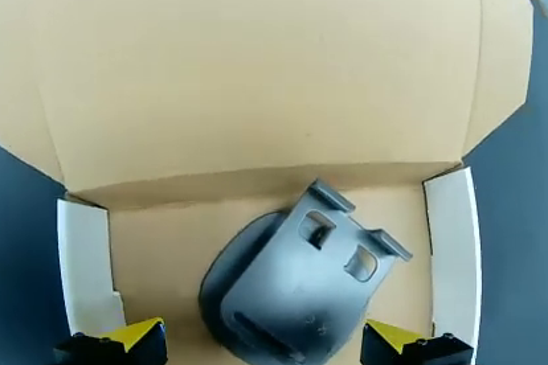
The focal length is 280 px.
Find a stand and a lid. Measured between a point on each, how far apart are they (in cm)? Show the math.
Stand: pixel (290, 291), depth ≈ 12.2 cm
Lid: pixel (238, 87), depth ≈ 8.2 cm
Difference in the image plane ≈ 7.7 cm
Depth difference = 12.2 - 8.2 = 4.0 cm
Total distance = sqrt(difference in the image plane^2 + depth difference^2) = sqrt(7.7^2 + 4.0^2) = 8.7 cm
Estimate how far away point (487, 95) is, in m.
0.087
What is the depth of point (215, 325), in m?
0.133
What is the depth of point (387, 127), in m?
0.097
